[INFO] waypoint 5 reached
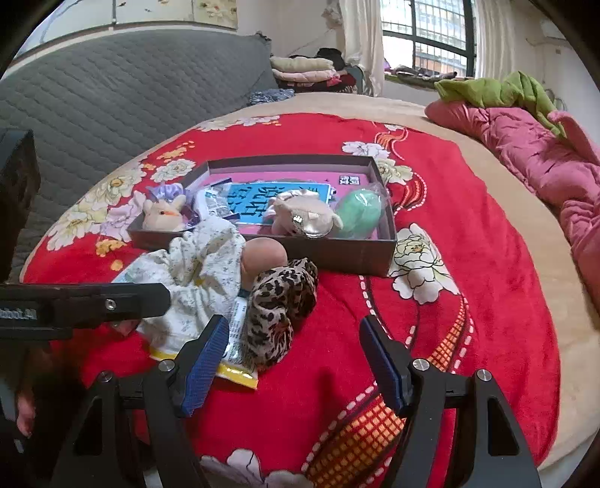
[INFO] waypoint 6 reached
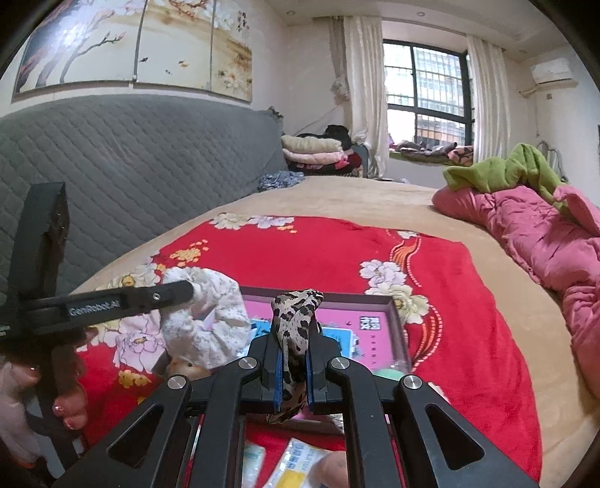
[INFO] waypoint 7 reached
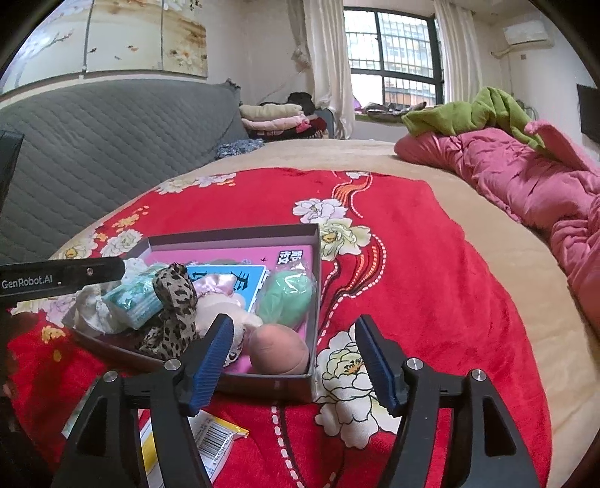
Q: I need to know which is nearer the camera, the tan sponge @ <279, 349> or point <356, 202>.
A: the tan sponge @ <279, 349>
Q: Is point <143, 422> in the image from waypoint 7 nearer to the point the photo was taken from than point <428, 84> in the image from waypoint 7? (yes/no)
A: yes
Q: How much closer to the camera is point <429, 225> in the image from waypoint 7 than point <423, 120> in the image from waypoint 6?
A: 229.6 centimeters
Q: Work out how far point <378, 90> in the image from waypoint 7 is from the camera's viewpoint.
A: 258.2 centimeters
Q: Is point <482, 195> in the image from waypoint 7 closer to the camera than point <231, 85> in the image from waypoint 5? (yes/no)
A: yes
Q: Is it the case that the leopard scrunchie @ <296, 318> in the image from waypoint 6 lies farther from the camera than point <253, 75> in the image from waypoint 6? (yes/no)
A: no
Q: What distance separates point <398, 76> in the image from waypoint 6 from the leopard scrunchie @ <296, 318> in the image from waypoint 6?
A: 389.9 centimeters
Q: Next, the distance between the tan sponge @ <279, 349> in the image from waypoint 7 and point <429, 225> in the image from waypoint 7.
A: 33.7 centimeters
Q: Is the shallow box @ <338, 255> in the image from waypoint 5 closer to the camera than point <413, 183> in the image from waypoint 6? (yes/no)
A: yes
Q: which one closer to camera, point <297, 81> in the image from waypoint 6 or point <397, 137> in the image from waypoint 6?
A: point <297, 81> in the image from waypoint 6
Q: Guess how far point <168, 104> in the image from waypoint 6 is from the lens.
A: 69.0 centimeters
